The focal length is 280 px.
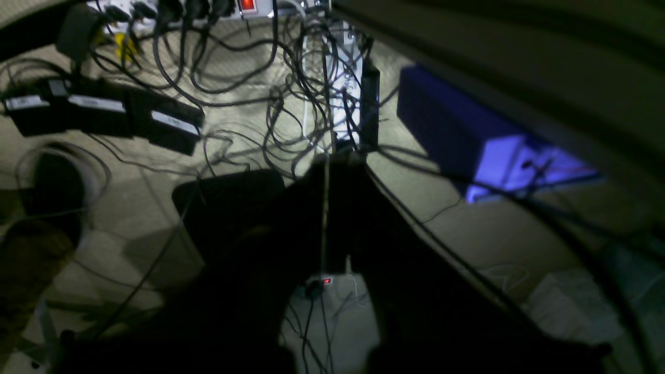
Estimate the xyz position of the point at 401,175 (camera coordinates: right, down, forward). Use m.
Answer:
(0.193, -0.044, 0.856)

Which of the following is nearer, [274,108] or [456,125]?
[456,125]

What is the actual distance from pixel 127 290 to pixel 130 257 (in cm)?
16.0

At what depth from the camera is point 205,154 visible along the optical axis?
2.235 ft

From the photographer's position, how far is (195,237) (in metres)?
0.828

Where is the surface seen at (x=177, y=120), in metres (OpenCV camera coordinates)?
(-0.339, -0.147, 0.595)

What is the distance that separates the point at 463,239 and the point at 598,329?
805 millimetres

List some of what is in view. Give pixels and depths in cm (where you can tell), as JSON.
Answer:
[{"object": "blue box", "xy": [466, 141], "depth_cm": 14.2}, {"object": "power strip", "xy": [343, 77]}]

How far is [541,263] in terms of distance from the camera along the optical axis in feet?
4.282

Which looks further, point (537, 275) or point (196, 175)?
point (537, 275)

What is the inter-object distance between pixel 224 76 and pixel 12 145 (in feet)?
1.624

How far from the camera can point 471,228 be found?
1074 millimetres

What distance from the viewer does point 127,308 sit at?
0.964 metres

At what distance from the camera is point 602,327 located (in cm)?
123.6

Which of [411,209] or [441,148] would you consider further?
[411,209]

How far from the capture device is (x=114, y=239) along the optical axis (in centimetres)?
78.5

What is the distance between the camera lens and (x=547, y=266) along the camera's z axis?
1333 mm

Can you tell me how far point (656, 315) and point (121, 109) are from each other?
78.30 inches
